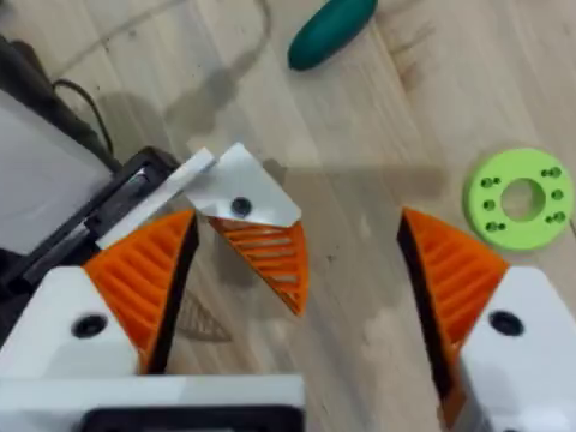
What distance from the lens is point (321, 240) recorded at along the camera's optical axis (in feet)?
1.326

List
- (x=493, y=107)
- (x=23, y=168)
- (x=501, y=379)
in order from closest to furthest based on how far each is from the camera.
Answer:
(x=501, y=379), (x=23, y=168), (x=493, y=107)

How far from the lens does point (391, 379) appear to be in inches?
16.40

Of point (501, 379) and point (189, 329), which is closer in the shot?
point (501, 379)

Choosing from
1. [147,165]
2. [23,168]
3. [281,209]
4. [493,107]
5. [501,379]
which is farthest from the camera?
[493,107]

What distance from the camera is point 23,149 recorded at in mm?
171

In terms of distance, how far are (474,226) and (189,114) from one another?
27.3cm

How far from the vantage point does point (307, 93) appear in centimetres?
39.0

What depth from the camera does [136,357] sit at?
0.107m

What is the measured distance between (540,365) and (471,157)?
32.0 cm

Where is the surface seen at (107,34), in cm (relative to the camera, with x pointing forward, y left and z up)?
(39.0, 16.2, 16.3)

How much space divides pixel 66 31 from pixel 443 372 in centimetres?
41.9

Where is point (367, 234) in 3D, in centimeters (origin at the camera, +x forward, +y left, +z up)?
(40.2, -7.3, -1.7)

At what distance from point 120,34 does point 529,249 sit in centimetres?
41.8

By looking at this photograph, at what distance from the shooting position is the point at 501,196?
379 mm

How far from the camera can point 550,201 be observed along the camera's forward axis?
1.241 feet

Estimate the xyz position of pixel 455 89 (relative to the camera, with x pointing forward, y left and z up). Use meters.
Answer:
(0.388, -0.148, 0.112)

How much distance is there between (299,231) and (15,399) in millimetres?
160

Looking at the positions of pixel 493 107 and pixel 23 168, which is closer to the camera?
pixel 23 168

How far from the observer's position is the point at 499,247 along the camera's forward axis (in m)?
0.401

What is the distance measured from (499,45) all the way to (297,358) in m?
0.337

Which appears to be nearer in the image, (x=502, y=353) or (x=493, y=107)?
(x=502, y=353)

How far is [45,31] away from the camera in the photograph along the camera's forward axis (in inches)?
15.41
